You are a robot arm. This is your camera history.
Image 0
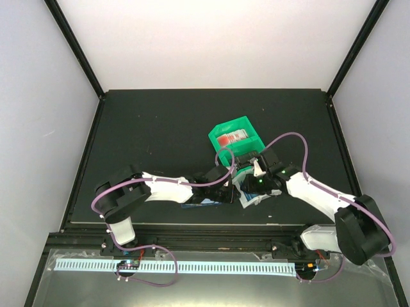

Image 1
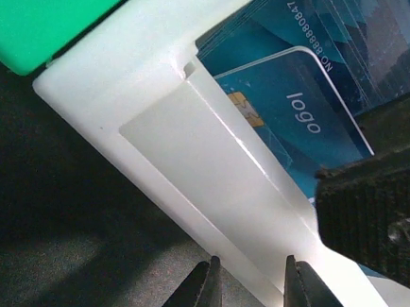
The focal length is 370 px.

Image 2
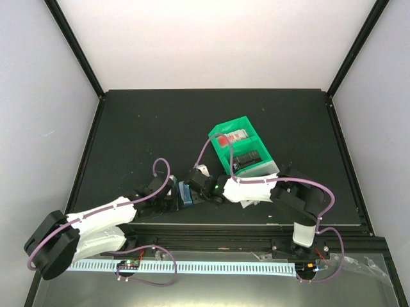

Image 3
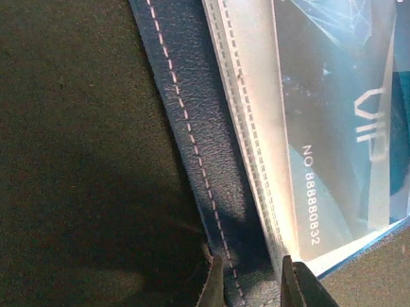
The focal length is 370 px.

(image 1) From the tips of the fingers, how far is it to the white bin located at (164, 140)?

45 mm

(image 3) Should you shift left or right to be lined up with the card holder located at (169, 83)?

left

